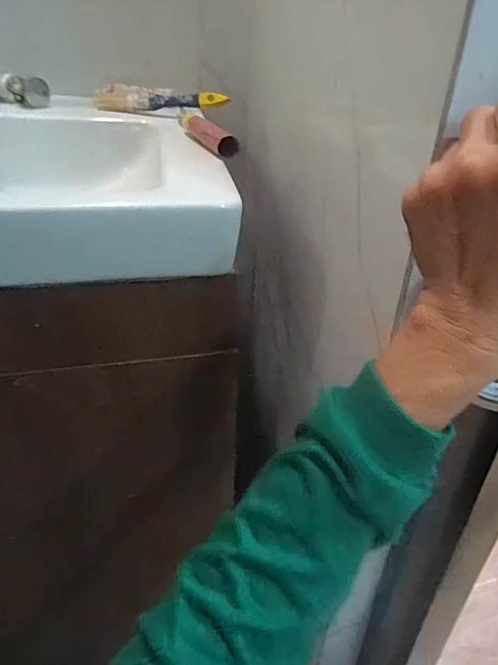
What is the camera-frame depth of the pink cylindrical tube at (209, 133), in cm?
51.3
